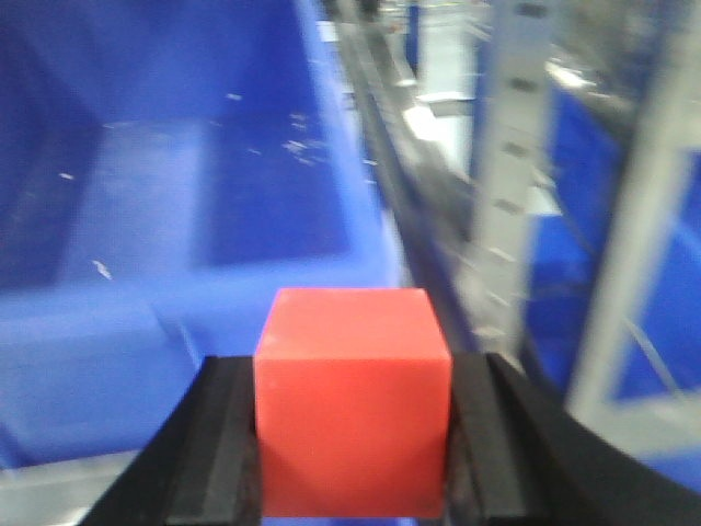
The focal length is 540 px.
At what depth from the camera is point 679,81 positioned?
0.390 metres

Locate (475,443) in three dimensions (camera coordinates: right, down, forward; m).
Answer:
(0.019, 0.030, 0.084)

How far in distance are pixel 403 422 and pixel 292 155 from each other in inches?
22.21

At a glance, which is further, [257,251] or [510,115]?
[257,251]

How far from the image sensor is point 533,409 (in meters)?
0.085

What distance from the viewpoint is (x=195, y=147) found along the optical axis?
2.132 feet

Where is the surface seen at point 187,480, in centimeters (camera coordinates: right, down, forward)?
(-2.2, 3.3, 7.5)

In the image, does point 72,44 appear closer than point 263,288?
No

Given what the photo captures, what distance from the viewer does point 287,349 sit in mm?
92

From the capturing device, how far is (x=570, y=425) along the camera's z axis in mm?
81

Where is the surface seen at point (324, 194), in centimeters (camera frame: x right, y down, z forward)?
(-2.8, -5.3, 58.4)

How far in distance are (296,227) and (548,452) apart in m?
0.488

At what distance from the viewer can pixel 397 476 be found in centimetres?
9.8

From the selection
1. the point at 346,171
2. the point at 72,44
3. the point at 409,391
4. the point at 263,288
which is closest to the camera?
the point at 409,391

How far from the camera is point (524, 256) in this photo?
0.545 m

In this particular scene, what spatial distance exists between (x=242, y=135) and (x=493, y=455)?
61.7 centimetres

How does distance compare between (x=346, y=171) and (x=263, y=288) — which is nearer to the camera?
(x=263, y=288)

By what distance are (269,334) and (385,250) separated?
0.175 m

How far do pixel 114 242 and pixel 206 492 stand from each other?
520 millimetres

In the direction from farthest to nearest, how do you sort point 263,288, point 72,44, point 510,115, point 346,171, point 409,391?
point 72,44
point 510,115
point 346,171
point 263,288
point 409,391

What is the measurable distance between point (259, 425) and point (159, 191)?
21.43 inches

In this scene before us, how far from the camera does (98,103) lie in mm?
650

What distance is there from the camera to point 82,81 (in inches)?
25.19
